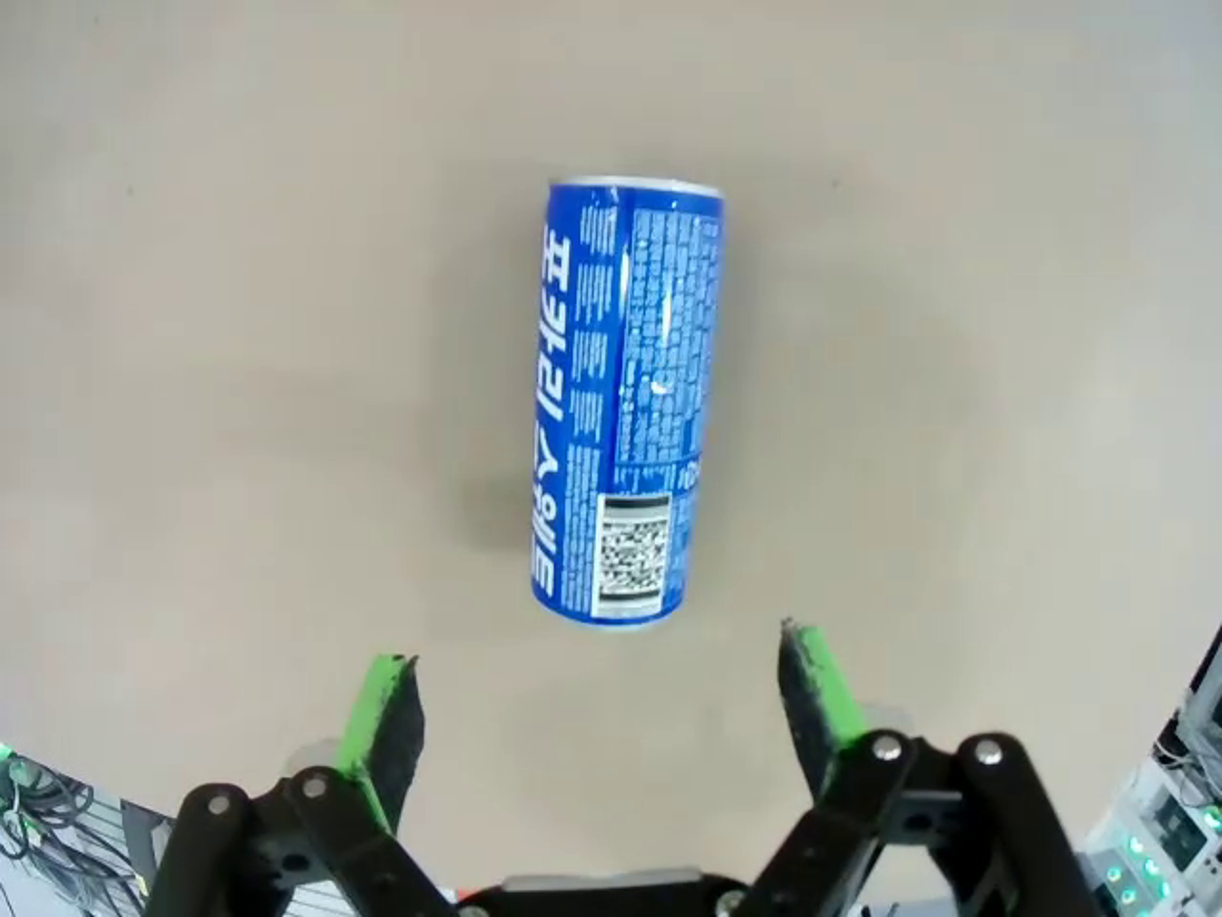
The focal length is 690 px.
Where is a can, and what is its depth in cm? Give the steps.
Pixel: (621, 400)
Opposite edges: (535, 397), (708, 408)
Apparent span = √((708 - 535)² + (408 - 397)²) = 173 px
Physical span ≈ 5.1 cm
Distance from the camera = focal length · physical span / apparent span = 690 · 5.1 / 173 = 20.3 cm
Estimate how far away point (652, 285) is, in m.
0.175
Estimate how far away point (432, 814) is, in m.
0.309
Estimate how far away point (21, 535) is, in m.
0.250
